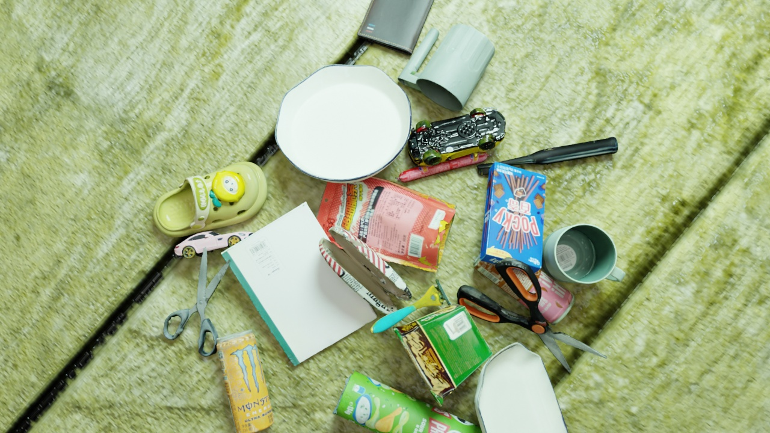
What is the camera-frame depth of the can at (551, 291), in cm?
82.1
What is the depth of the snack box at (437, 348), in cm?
79.3
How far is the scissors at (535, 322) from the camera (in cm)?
80.3
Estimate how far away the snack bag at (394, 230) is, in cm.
84.1
